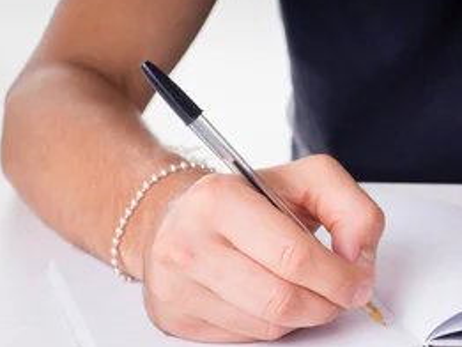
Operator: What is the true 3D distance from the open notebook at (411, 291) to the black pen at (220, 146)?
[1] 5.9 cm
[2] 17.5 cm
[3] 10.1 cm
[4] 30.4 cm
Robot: 3
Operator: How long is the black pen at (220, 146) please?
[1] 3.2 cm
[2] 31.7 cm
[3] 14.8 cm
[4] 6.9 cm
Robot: 3
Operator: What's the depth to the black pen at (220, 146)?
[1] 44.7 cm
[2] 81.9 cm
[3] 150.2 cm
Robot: 2
